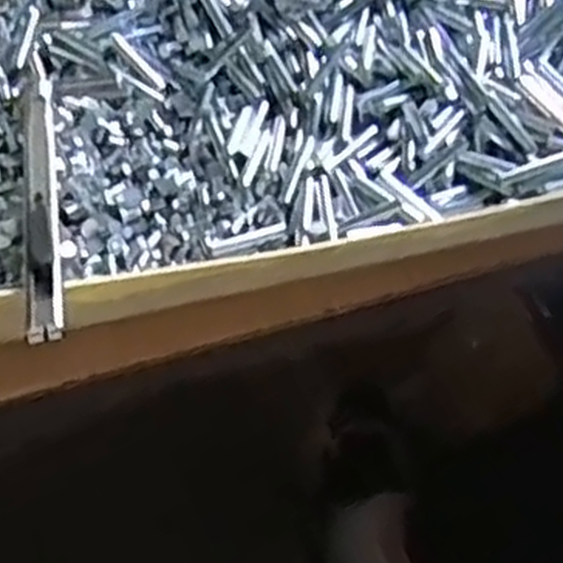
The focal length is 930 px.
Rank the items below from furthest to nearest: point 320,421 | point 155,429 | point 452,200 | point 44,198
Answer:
1. point 320,421
2. point 155,429
3. point 452,200
4. point 44,198

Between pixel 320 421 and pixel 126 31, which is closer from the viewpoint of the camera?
pixel 126 31

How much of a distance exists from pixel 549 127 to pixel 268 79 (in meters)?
0.107

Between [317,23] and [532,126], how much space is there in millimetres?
92

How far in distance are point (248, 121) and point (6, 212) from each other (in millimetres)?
93

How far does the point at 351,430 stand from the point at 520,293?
0.714 feet

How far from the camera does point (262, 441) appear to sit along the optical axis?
79.3 cm

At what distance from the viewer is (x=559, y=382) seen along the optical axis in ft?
2.389

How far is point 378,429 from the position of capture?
0.849m

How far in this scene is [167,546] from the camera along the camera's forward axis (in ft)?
2.604

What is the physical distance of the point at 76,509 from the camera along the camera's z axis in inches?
30.78

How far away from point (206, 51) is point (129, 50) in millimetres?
30

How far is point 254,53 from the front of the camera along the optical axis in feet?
1.177

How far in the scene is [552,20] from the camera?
358 mm

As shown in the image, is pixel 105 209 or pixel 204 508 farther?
pixel 204 508

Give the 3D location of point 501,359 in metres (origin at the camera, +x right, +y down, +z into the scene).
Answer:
(0.177, 0.062, 0.757)

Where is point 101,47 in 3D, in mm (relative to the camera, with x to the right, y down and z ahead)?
(-71, -93, 364)

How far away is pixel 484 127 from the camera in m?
0.339

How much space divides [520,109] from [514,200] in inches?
1.45

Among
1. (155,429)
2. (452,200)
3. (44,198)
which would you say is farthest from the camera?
(155,429)

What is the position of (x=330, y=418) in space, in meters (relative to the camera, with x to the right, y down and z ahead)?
(0.046, 0.128, 0.889)

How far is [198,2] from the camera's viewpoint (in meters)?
0.371
